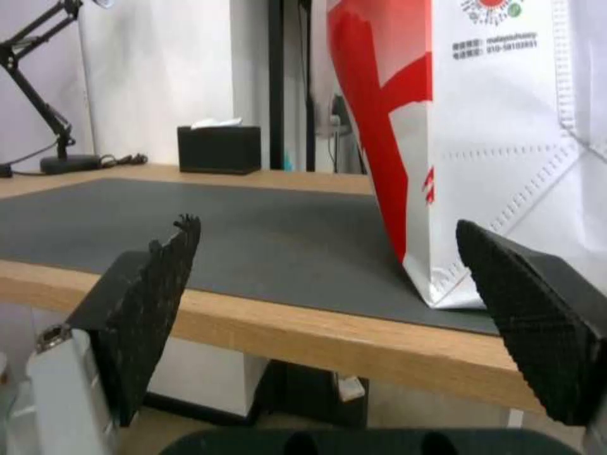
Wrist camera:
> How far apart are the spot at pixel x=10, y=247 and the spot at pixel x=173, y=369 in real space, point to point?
36.0 inches
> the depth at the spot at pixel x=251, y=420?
45.9 inches
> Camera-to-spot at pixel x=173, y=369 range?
47.3 inches
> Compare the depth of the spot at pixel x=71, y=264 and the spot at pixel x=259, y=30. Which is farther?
the spot at pixel x=259, y=30
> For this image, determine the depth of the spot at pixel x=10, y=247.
15.3 inches
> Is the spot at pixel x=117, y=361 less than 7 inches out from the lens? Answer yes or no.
yes
